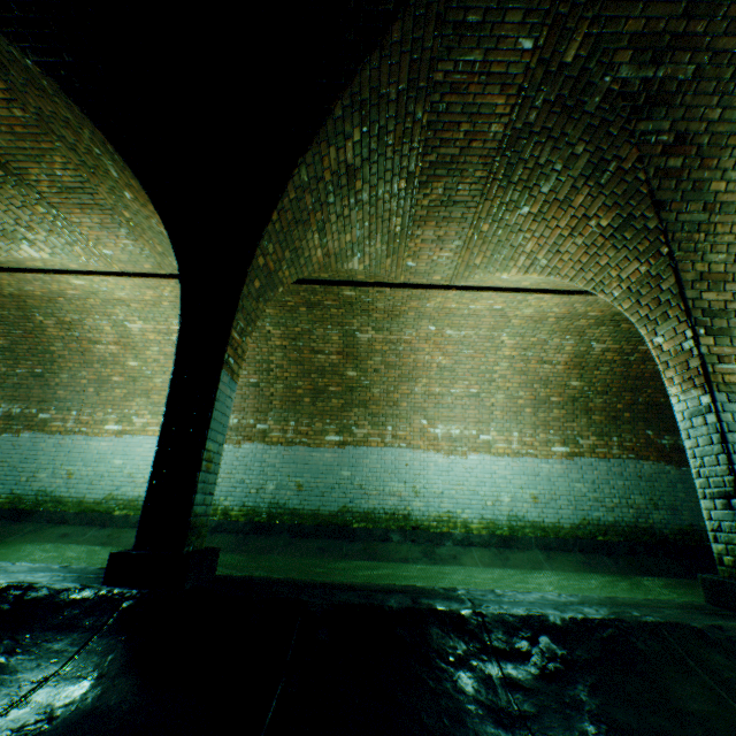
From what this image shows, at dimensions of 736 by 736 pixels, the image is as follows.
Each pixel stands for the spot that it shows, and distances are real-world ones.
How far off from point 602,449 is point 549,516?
1.96 metres

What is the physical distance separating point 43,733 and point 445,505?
6975 millimetres

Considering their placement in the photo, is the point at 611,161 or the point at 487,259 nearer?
the point at 611,161

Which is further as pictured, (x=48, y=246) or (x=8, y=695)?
(x=48, y=246)

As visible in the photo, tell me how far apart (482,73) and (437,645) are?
4.59 m

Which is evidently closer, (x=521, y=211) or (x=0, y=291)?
(x=521, y=211)

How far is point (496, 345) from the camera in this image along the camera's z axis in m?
7.92

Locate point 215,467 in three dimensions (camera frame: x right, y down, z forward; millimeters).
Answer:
(-1445, 943, 3490)

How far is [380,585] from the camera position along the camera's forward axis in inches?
129

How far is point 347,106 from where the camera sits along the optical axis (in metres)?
3.37

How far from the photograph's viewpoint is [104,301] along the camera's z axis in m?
7.59

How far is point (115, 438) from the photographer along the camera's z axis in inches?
324

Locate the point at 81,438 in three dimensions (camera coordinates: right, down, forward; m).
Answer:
(-6.43, 1.59, 8.25)

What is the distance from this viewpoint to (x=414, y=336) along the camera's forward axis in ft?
25.8

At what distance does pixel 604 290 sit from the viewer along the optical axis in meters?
4.52

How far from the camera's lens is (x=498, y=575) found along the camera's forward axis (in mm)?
6230

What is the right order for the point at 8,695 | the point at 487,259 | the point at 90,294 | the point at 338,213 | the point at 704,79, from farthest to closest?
the point at 90,294 → the point at 487,259 → the point at 338,213 → the point at 704,79 → the point at 8,695

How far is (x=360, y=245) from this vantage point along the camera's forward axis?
17.2ft

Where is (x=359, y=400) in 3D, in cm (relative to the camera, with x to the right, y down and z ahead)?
(-20, 75, 838)

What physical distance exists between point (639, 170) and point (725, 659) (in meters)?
3.90

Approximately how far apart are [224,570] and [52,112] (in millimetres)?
6438

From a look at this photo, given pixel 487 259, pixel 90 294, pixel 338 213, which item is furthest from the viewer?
pixel 90 294

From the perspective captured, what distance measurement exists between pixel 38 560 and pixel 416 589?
6.68 metres
